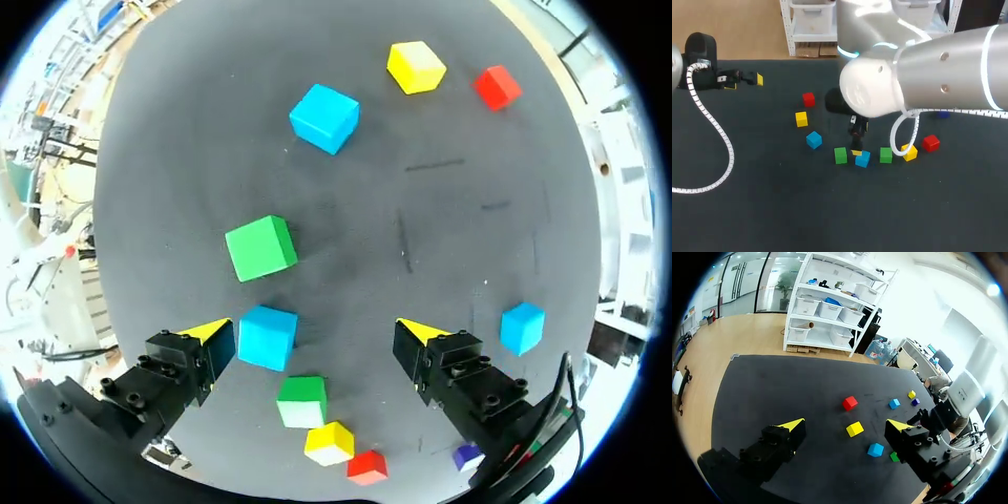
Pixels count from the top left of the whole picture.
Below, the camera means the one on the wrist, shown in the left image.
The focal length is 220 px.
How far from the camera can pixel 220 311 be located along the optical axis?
0.495ft

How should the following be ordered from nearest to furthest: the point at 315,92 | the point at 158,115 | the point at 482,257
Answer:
the point at 315,92
the point at 482,257
the point at 158,115

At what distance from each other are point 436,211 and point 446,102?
9.4cm

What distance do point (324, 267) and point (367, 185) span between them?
2.36 inches

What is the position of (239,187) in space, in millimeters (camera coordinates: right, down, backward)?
(-57, -40, -146)

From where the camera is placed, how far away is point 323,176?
14.0 cm

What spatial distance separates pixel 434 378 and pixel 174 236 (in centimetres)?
19.3

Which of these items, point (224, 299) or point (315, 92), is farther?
point (224, 299)

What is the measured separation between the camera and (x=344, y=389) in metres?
0.145

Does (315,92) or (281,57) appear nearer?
(315,92)

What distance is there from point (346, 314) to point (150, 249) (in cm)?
17.5

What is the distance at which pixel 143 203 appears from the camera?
15.6 centimetres

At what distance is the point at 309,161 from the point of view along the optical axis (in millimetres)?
141

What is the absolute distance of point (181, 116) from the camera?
150mm

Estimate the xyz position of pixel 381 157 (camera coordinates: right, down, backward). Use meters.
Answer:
(0.040, -0.057, -0.136)

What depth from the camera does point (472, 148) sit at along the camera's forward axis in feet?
0.422

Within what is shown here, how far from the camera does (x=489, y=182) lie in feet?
0.422
